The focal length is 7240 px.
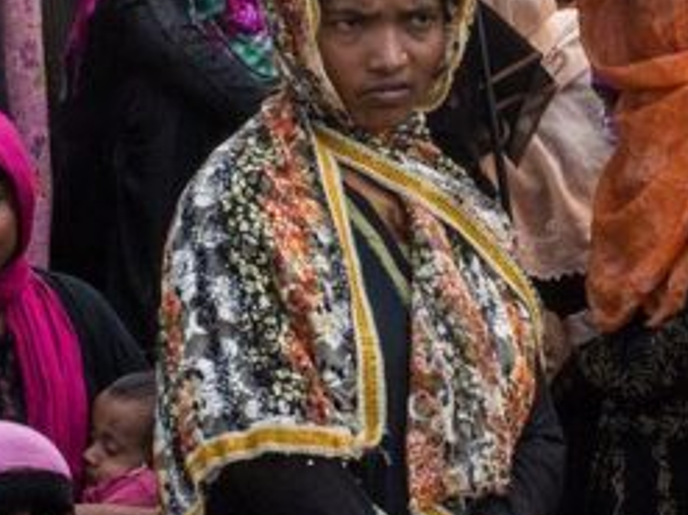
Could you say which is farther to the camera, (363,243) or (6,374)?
(6,374)

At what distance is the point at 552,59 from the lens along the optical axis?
16337mm

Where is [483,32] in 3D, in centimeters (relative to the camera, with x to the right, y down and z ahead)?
(29, -47, 1496)

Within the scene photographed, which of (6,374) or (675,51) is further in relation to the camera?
(6,374)

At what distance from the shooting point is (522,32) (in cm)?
1660

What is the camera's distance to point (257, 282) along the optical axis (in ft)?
35.6

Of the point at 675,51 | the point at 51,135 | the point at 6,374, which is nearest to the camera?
the point at 675,51

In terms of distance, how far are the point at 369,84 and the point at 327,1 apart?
150mm

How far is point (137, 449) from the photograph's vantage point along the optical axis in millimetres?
15033

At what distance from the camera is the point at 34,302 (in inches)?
611

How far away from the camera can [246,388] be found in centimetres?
1077

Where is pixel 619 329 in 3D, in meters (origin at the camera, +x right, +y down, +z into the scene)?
(0.49, 0.13, 12.79)

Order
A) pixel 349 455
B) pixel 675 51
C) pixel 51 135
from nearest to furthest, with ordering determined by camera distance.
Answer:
pixel 349 455, pixel 675 51, pixel 51 135

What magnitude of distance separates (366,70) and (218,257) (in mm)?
515

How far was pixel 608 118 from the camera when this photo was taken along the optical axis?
15.8 m

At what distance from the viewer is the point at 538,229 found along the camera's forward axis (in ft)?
51.1

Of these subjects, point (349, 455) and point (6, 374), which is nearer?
point (349, 455)

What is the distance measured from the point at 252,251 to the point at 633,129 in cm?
219

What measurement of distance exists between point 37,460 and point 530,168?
312 cm

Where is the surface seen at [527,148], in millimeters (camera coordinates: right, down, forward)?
(401, -237, 15792)

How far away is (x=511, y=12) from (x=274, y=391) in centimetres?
601

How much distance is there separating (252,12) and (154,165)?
18.8 inches

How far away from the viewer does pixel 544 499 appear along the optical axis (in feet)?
37.1
